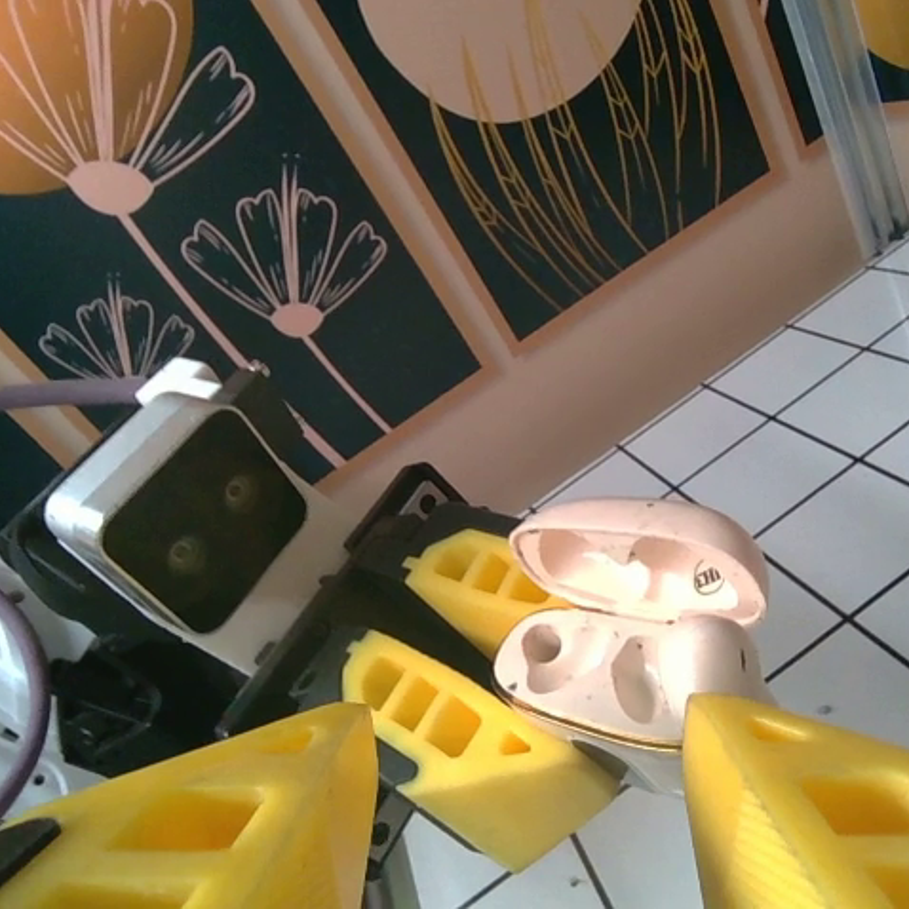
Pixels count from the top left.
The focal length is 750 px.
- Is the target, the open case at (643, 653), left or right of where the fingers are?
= right
